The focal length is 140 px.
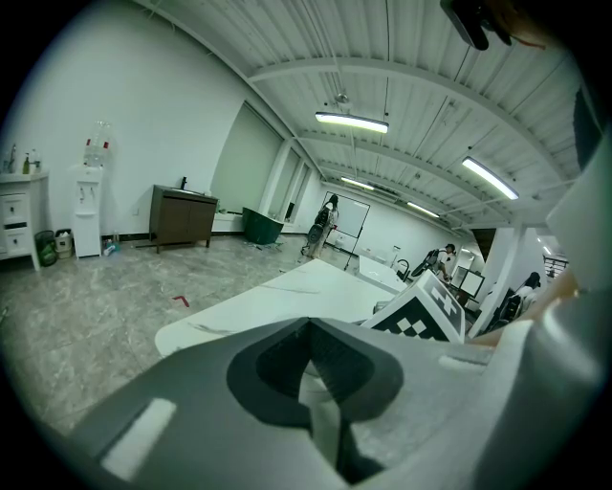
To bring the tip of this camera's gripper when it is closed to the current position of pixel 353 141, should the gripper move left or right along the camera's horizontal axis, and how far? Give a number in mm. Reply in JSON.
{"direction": "right", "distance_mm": 883}

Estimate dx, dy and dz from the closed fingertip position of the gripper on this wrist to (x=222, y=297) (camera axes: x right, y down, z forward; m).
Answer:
(-0.801, 0.417, 1.076)

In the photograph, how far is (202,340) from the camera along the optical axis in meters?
0.16

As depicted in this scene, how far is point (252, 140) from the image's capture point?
242.3 centimetres

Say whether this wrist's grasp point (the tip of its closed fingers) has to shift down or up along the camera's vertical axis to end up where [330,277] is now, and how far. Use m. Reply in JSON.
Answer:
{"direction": "down", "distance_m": 0.075}

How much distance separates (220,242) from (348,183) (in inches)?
155.42

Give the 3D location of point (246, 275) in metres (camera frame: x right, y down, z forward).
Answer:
(-0.774, 0.361, 1.715)

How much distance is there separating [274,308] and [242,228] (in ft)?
10.15

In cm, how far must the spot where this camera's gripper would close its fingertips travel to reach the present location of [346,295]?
40.7

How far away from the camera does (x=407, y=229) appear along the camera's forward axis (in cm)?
387.7

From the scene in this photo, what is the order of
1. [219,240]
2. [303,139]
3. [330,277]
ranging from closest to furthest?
[330,277] → [219,240] → [303,139]

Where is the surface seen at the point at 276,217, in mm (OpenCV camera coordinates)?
(-952, -886, 4329)

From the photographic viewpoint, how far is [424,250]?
375.9cm

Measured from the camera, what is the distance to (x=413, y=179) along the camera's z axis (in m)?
3.00

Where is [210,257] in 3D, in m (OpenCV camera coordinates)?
(-1.291, 0.152, 1.711)

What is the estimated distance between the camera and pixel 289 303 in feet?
1.11

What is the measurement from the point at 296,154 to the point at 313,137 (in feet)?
3.57

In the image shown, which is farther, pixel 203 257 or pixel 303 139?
pixel 303 139

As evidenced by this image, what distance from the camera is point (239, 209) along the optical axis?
9.690 feet

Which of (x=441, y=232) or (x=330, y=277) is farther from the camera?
(x=441, y=232)

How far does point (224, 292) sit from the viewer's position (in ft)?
4.14

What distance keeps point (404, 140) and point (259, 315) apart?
10.490ft

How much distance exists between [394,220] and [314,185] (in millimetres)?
2782

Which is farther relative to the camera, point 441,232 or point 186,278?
point 441,232

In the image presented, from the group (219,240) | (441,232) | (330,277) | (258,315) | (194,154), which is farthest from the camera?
(441,232)

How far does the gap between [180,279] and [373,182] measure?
4.68 meters

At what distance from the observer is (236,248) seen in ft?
7.61
